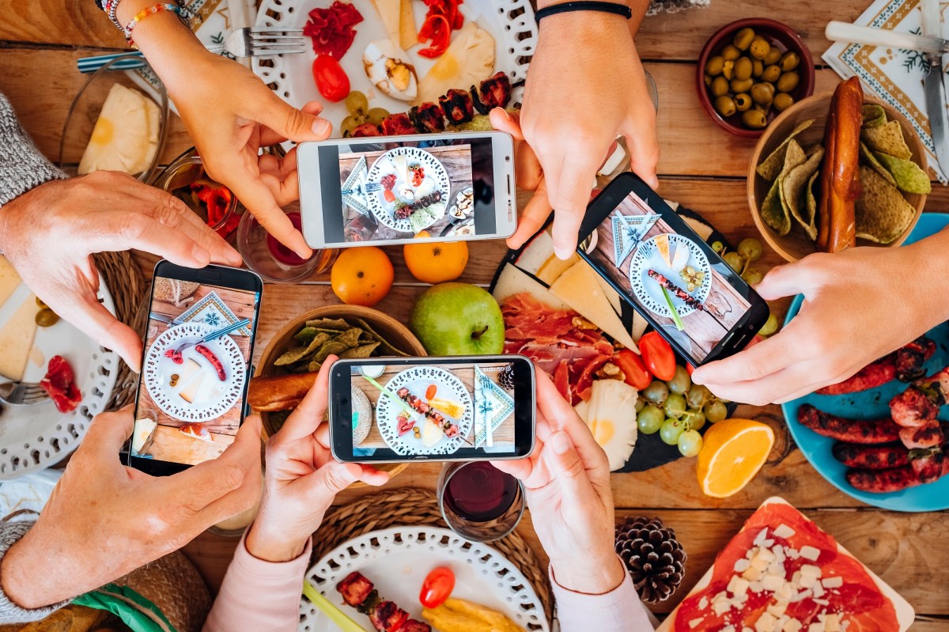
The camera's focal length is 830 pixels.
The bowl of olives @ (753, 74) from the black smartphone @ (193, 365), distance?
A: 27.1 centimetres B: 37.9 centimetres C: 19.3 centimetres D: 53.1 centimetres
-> D
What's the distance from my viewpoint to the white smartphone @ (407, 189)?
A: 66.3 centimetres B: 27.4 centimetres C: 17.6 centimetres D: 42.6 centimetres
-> A
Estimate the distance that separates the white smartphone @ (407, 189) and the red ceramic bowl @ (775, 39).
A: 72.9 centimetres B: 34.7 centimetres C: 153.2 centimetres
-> B
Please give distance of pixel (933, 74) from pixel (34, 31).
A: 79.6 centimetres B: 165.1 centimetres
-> A
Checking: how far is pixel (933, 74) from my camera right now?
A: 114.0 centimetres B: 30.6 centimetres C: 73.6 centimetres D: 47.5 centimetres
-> C
